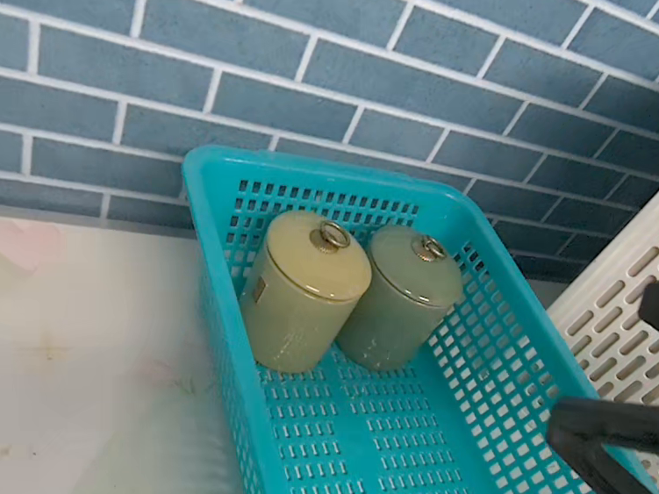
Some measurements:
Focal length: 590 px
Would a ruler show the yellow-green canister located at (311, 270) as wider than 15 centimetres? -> Nope
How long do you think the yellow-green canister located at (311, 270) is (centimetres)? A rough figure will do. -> 11
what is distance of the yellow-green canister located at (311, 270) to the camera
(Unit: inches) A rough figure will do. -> 16
